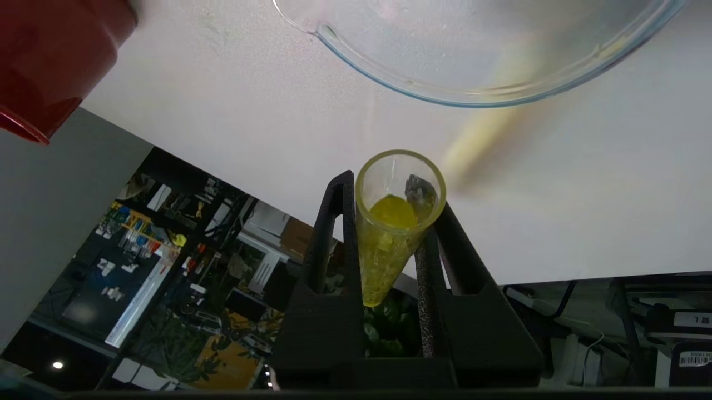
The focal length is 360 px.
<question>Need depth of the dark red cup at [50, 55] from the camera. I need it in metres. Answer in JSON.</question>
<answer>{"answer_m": 0.173}</answer>
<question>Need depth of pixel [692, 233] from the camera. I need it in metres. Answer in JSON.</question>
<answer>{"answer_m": 0.171}</answer>
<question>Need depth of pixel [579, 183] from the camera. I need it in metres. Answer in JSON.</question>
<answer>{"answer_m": 0.175}</answer>
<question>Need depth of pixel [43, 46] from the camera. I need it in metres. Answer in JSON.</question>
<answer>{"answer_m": 0.170}</answer>
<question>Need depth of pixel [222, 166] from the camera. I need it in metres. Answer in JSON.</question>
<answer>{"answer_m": 0.421}</answer>
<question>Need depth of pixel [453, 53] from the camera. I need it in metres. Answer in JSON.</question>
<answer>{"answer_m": 0.109}</answer>
